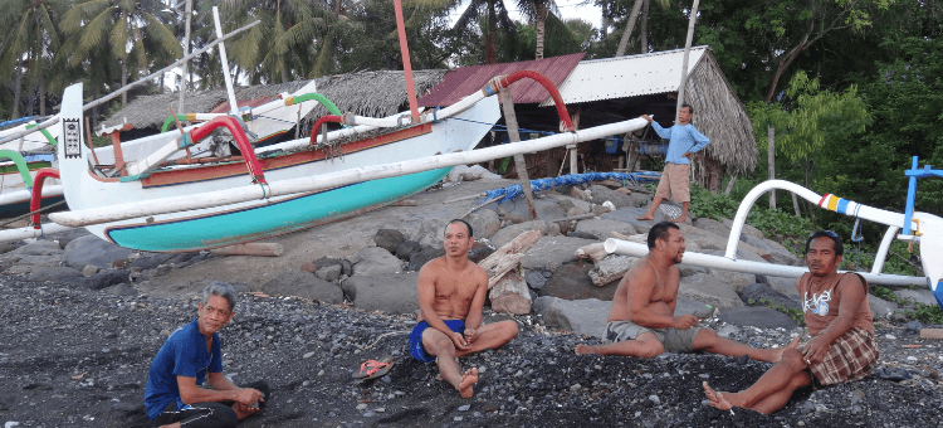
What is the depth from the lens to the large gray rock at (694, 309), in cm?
609.0
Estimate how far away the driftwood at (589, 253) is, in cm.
705.5
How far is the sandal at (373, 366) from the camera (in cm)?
419.5
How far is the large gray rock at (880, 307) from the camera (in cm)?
683.6
